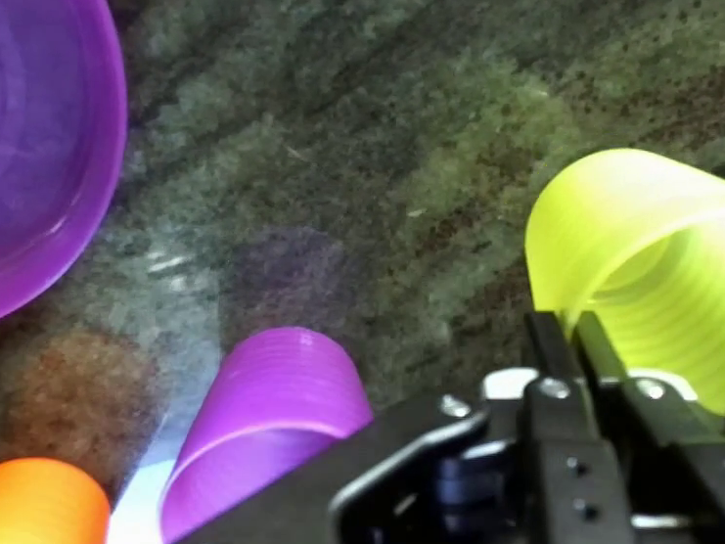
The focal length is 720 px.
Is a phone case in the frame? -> no
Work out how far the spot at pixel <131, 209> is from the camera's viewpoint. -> 0.272 m
